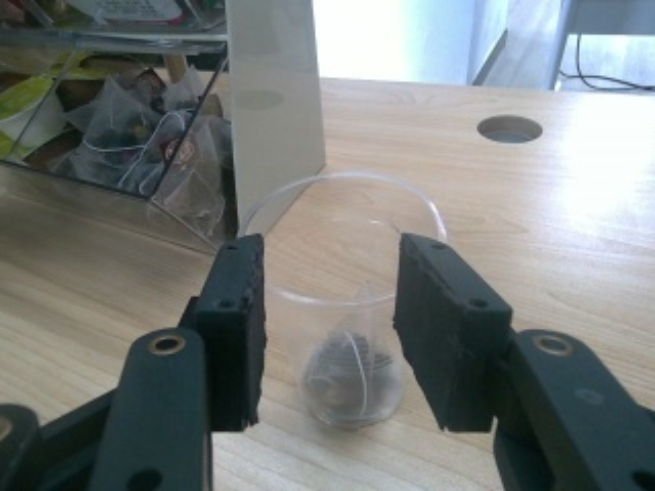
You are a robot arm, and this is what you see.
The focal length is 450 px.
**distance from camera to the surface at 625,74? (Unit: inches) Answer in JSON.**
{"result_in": 72.9}

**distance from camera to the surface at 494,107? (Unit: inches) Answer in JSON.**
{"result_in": 16.4}

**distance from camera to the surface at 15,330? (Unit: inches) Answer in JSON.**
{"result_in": 9.9}

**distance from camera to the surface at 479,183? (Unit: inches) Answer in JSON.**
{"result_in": 12.9}

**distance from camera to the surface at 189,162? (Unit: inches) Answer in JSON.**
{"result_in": 8.9}

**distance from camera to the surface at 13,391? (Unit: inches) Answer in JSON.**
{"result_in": 8.6}

